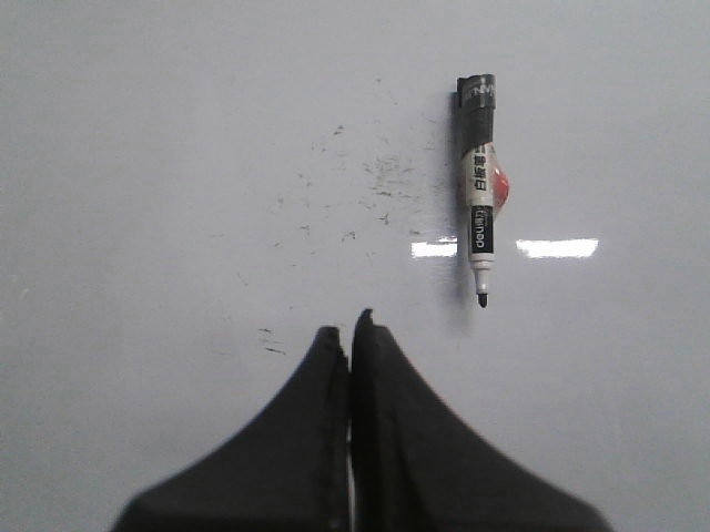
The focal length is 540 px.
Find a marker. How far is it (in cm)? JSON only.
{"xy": [477, 89], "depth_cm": 32.5}
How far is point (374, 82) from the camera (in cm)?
35.5
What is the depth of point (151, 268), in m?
0.36
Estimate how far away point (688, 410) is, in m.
0.34
